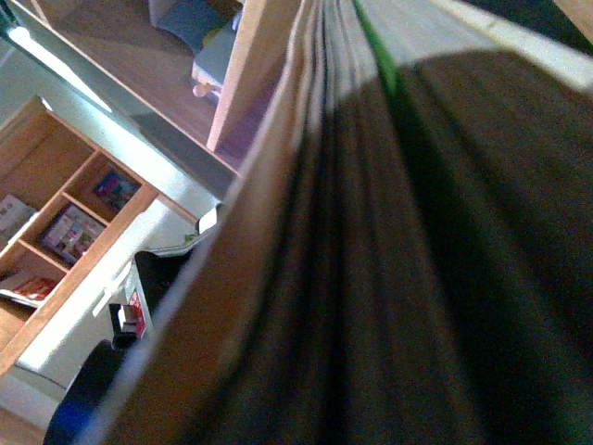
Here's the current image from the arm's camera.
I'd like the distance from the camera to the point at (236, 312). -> Depth: 0.073 meters.
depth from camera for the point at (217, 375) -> Around 0.067 meters.
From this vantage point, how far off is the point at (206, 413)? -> The point at (206, 413) sits about 0.064 meters away.
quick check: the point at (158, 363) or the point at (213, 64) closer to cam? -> I'd say the point at (158, 363).
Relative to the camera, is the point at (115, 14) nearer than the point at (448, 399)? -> No
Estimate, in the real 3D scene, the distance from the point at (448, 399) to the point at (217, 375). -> 0.043 meters or so.
